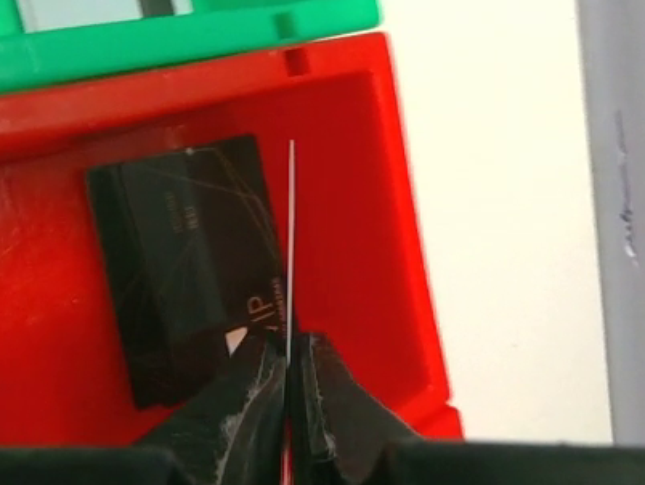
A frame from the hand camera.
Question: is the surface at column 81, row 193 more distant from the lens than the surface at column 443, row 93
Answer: no

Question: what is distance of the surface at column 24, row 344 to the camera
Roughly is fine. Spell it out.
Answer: eight inches

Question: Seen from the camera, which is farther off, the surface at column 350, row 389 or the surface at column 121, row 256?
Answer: the surface at column 121, row 256

